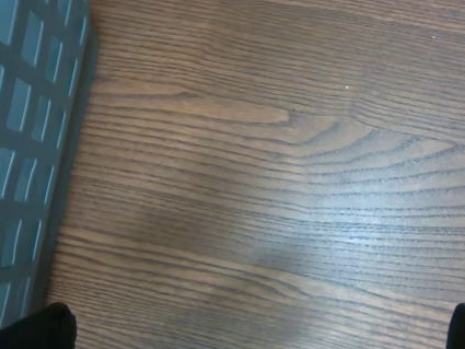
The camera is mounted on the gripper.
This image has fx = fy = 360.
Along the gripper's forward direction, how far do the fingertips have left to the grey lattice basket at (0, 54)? ~10.4 cm.
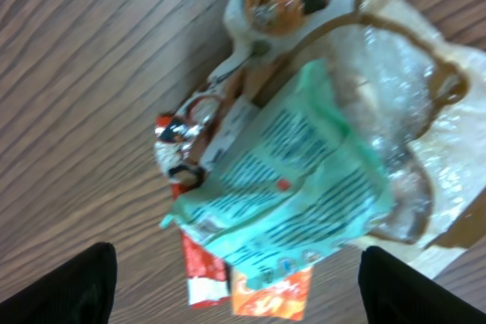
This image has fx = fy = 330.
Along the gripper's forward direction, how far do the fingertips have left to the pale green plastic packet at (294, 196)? ~5.4 cm.
